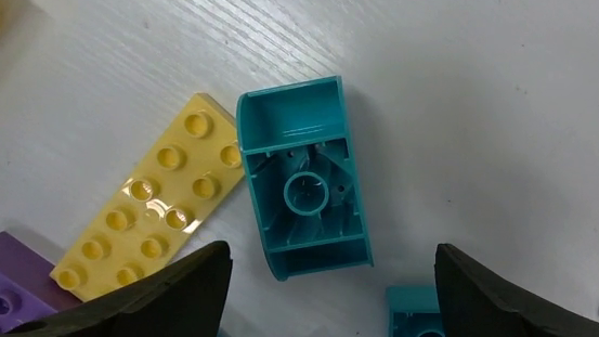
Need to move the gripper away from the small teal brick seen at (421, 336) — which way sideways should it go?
Left
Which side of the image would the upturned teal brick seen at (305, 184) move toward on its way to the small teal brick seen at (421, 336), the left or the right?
Right
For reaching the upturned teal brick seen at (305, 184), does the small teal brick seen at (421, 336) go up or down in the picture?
Up
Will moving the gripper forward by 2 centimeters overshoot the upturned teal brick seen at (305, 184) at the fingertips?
Yes
